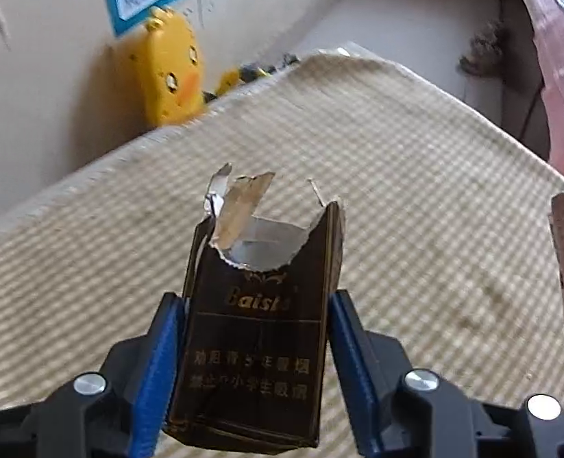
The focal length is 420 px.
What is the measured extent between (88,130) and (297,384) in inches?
26.68

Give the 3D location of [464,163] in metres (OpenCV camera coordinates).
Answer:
(0.182, -0.062, 0.387)

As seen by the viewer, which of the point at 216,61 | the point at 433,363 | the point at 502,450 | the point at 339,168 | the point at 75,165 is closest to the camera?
the point at 502,450

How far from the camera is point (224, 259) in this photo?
0.122m

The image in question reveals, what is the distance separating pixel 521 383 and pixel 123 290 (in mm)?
301

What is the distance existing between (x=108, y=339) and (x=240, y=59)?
0.957 meters

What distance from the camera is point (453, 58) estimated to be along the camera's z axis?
1380 millimetres

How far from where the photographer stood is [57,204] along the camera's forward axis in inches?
13.21

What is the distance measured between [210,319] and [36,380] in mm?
210

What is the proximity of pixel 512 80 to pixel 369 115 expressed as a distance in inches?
39.71

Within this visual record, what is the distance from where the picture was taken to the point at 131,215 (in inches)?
13.12

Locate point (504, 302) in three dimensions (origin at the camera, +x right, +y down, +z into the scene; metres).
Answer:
(0.176, 0.061, 0.297)

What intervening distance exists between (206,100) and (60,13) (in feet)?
1.302

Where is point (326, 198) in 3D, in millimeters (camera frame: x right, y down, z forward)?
(37, -25, 353)

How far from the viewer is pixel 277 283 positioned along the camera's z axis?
12.4 centimetres

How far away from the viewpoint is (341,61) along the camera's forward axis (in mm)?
461

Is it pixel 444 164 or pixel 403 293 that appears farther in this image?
pixel 444 164

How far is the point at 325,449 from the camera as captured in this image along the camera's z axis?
235 millimetres

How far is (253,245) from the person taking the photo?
0.423ft

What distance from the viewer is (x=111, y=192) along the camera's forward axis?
348 millimetres

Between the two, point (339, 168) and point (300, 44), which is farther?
point (300, 44)

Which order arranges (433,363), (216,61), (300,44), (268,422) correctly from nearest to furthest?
(268,422) → (433,363) → (216,61) → (300,44)

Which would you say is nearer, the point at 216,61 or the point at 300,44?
the point at 216,61
